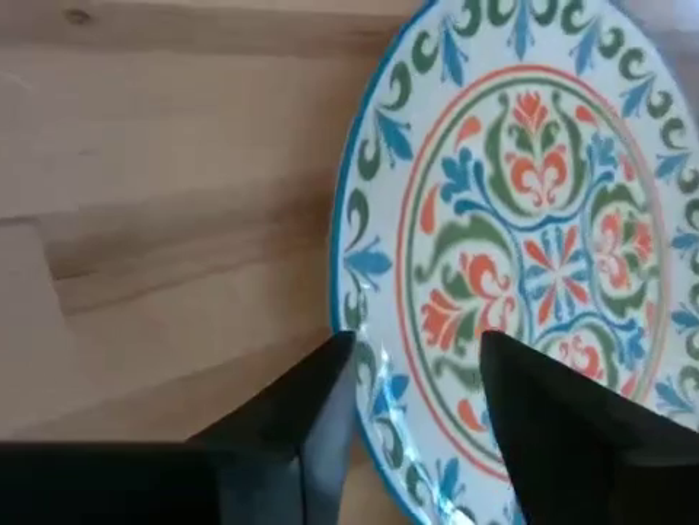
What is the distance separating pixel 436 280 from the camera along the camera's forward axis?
15.3cm

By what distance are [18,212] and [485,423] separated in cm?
10.3

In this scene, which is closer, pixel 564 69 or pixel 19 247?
pixel 19 247

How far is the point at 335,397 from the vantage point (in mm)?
77

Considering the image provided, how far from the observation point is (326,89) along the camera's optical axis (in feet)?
0.450

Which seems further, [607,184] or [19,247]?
[607,184]

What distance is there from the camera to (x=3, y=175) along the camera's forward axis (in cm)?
9.8

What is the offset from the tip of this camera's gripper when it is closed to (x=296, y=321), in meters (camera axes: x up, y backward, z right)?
(0.004, -0.024, -0.028)

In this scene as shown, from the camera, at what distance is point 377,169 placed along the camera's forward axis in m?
0.134

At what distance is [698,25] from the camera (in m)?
0.267

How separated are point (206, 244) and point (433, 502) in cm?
10.2

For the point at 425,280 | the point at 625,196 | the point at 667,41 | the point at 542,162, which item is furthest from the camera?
the point at 667,41

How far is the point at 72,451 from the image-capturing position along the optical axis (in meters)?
0.035

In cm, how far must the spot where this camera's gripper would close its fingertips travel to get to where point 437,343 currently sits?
4.7

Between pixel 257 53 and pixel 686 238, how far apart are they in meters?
0.222

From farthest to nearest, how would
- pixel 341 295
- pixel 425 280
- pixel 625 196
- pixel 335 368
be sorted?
pixel 625 196 → pixel 425 280 → pixel 341 295 → pixel 335 368

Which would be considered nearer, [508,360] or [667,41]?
[508,360]

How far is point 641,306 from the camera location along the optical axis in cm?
21.6

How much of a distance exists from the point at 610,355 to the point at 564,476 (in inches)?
6.54

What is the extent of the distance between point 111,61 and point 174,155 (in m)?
0.024

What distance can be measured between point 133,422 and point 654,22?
0.954 ft

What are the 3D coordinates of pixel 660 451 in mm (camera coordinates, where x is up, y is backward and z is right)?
(-23, -55, 37)

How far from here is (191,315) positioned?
0.386 ft

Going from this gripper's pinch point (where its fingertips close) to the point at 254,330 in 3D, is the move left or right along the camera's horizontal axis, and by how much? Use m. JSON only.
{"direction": "left", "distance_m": 0.039}

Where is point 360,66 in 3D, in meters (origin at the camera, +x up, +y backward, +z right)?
(0.059, -0.143, 0.003)

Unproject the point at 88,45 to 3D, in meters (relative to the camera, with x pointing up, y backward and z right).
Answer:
(0.048, -0.106, -0.058)

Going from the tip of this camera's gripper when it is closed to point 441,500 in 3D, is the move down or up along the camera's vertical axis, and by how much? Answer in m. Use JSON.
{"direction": "down", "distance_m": 0.054}
